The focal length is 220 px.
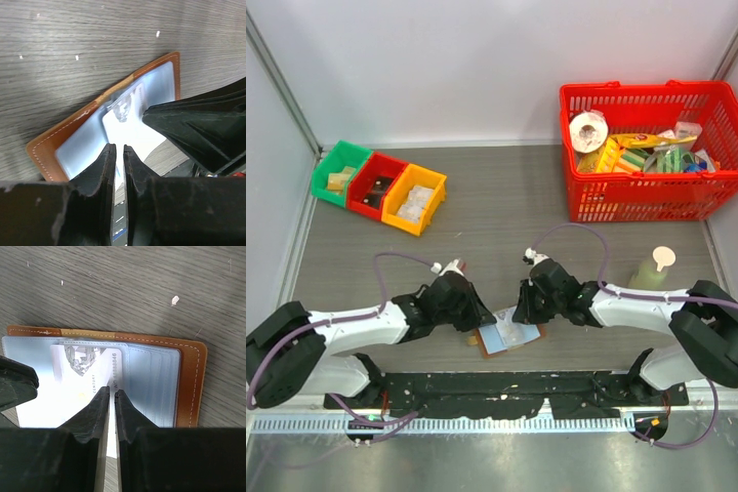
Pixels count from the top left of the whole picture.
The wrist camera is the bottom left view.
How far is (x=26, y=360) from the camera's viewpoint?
0.17 metres

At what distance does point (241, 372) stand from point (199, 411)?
34 mm

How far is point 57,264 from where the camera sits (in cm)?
14.7

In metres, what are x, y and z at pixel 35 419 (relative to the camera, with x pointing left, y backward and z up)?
(0.079, -0.194, -0.045)

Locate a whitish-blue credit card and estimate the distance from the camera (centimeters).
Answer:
[82,380], 15.6 centimeters

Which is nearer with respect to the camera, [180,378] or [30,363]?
[180,378]

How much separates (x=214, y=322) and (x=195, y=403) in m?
0.05

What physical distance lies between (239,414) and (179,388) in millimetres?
35

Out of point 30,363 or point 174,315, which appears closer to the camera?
point 174,315

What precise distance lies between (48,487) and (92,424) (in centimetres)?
5.1

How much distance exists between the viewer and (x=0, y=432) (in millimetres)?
34

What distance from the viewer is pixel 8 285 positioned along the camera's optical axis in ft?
0.57

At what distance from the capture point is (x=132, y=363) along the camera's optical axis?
137mm

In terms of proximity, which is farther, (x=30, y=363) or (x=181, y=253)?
(x=30, y=363)

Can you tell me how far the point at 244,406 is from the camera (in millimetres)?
121

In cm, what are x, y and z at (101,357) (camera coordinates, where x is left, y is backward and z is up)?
(1.5, -14.4, 0.8)

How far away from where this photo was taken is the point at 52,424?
18.9 cm

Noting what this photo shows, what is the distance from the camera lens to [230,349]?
0.376 ft
